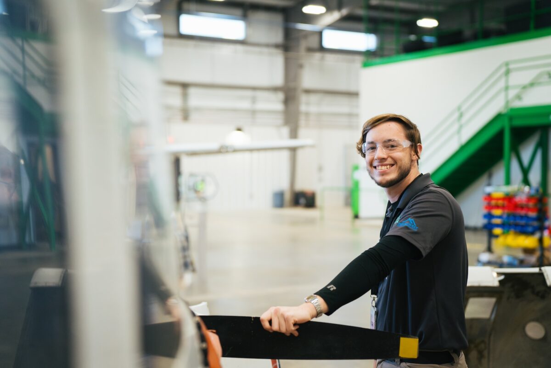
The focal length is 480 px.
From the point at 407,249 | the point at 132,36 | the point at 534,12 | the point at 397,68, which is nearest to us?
the point at 132,36

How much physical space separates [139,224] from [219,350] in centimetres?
49

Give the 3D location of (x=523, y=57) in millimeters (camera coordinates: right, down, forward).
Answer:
(5755, -2928, 11062)

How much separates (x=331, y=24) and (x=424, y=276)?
2014 cm

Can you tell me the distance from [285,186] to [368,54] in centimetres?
962

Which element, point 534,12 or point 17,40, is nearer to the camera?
point 17,40

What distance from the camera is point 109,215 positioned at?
666mm

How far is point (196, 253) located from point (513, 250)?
20.8 ft

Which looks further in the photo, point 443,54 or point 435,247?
point 443,54

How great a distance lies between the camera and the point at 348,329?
63.2 inches

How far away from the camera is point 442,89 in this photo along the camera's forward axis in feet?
41.0

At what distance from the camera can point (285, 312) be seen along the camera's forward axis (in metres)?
1.48

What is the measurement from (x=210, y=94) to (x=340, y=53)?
20.4 ft

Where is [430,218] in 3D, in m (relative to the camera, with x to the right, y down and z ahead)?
(0.51, 0.11, 1.57)

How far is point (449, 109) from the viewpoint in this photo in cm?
1236

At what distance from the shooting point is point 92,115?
0.66m

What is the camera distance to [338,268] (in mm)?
8148

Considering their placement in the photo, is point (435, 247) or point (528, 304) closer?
point (435, 247)

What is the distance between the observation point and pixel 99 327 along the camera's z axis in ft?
2.19

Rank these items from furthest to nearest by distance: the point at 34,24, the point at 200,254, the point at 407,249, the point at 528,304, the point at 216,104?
1. the point at 216,104
2. the point at 200,254
3. the point at 528,304
4. the point at 407,249
5. the point at 34,24

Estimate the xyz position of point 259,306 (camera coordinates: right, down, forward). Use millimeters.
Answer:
(-203, 1521, 5941)

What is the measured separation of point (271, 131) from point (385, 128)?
67.0 ft

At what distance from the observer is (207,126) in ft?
68.4
